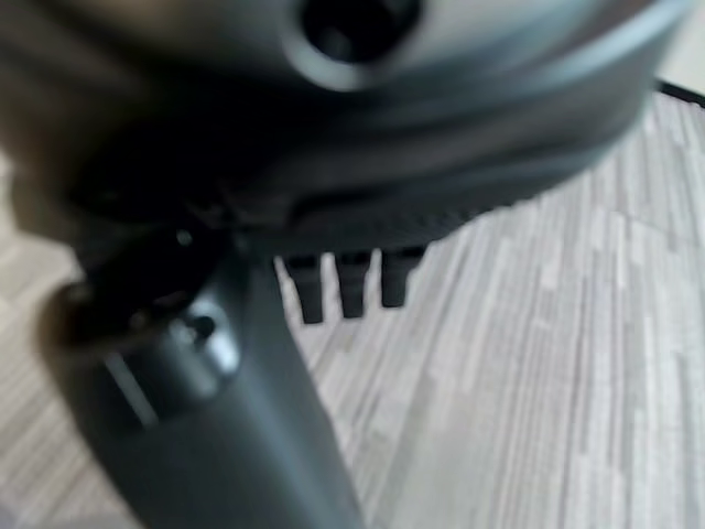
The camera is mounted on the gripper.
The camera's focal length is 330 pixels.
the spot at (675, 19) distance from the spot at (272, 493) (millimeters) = 121
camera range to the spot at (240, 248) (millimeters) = 66
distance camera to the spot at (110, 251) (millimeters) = 53
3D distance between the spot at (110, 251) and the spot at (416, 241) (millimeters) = 60
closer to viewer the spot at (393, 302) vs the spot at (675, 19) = spot at (675, 19)
